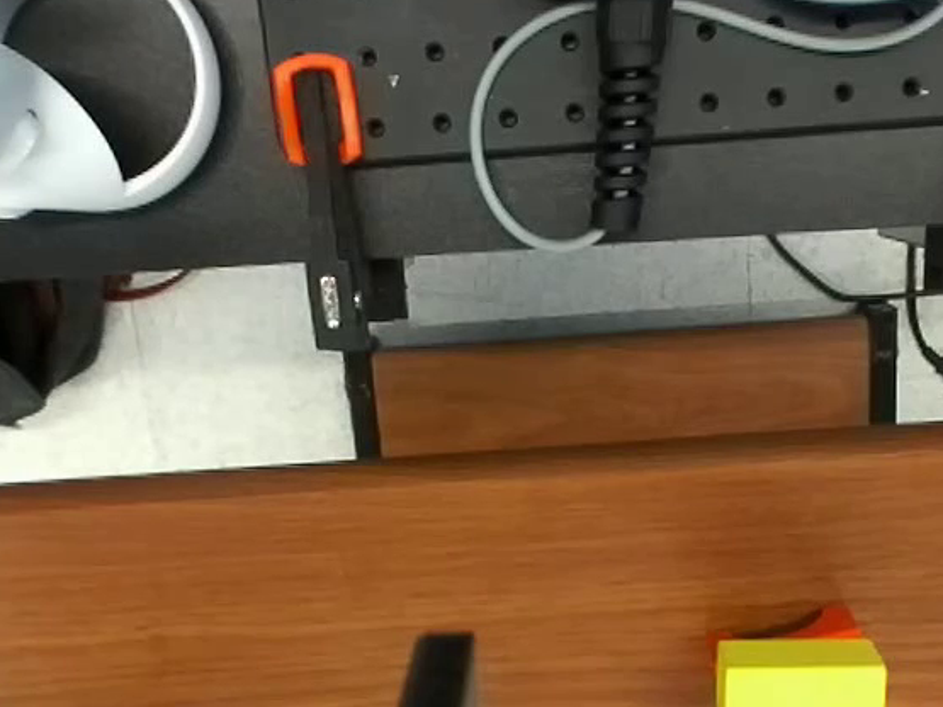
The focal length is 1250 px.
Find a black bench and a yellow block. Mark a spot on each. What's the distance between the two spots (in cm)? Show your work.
Black bench: at (464, 206), depth ≈ 50.2 cm
Yellow block: at (802, 690), depth ≈ 47.1 cm
Offset in the image plane ≈ 23.2 cm
Depth offset = 50.2 - 47.1 = 3.1 cm
Distance = sqrt(offset in the image plane^2 + depth offset^2) = sqrt(23.2^2 + 3.1^2) = 23.4 cm
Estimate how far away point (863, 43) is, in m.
0.479
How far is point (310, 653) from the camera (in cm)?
52.6
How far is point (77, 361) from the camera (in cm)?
123.7
